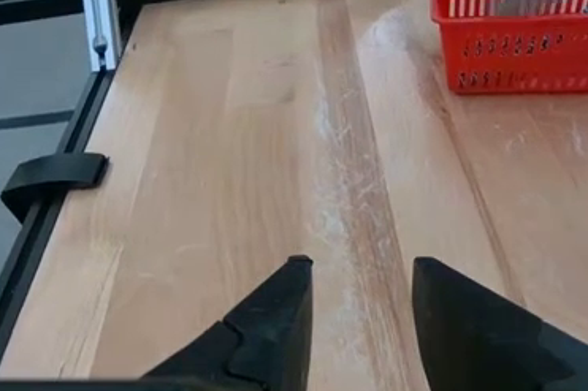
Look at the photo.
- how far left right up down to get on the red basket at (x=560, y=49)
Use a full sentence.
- Centering the claw on the red basket at (x=560, y=49) means moving it 12.9 centimeters to the right and 2.9 centimeters up.
